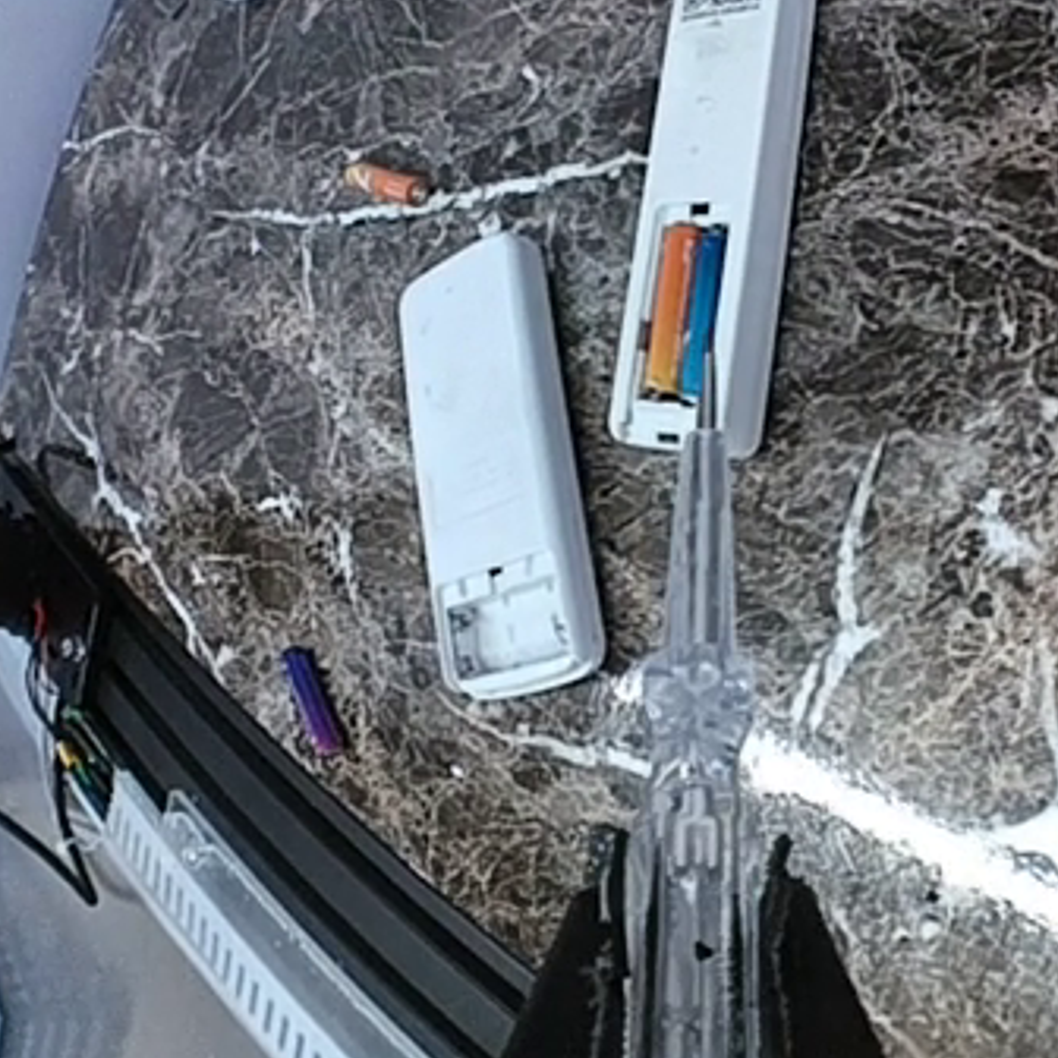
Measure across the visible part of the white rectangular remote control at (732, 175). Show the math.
Physical size ≈ 3.9 cm
Opposite edges: (649, 165), (795, 184)
Apparent size = sqrt((795 - 649)^2 + (184 - 165)^2) = 147 px
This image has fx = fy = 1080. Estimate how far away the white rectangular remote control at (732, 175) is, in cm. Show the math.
Distance from the camera = focal length * physical size / apparent size = 1080 * 3.9 / 147 = 28.7 cm
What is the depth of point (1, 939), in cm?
52.2
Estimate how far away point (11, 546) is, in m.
0.49
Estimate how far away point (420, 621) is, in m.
0.33
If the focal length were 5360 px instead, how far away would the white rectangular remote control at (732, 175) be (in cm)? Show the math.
Distance from the camera = focal length * physical size / apparent size = 5360 * 3.9 / 147 = 142.2 cm
